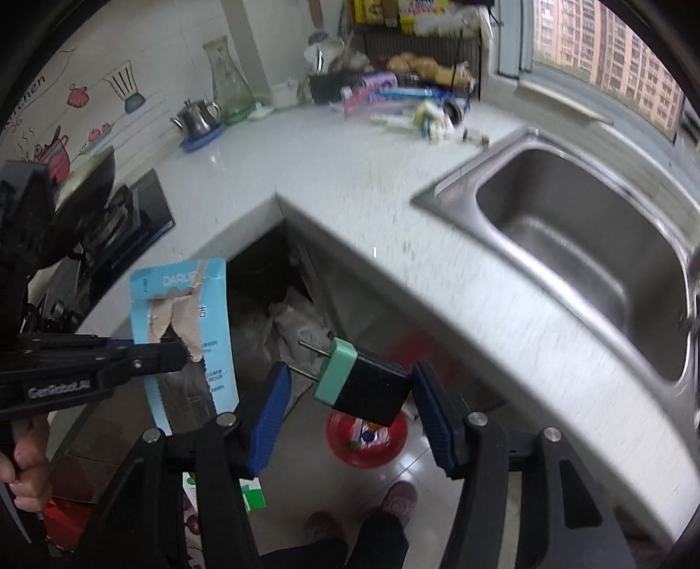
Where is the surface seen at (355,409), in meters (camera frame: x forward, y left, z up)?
(0.105, -0.002, -0.046)

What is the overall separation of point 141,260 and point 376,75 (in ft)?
1.669

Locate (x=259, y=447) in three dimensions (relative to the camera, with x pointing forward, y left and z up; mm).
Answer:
(65, 26, -42)

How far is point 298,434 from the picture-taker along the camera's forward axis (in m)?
0.857

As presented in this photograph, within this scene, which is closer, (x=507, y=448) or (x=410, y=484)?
(x=507, y=448)

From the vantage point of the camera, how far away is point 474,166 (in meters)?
0.290

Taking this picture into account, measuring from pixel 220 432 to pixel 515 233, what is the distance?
1.765 feet

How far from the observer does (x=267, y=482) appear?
775 millimetres

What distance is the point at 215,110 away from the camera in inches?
17.64

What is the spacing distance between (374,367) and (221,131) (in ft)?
2.142

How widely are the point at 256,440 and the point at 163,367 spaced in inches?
4.33

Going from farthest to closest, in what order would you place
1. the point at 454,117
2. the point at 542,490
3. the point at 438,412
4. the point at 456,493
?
the point at 456,493 → the point at 454,117 → the point at 438,412 → the point at 542,490

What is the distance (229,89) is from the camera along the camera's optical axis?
0.449 meters

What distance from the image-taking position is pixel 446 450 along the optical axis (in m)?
0.064

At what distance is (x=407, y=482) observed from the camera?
0.735 metres

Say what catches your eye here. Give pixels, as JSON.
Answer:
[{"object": "stove", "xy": [110, 219]}, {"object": "red trash bin", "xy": [368, 442]}, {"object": "white counter", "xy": [350, 175]}, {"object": "steel sink", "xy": [591, 245]}]

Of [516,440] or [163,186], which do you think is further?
[163,186]

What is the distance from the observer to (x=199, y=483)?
4.3 cm
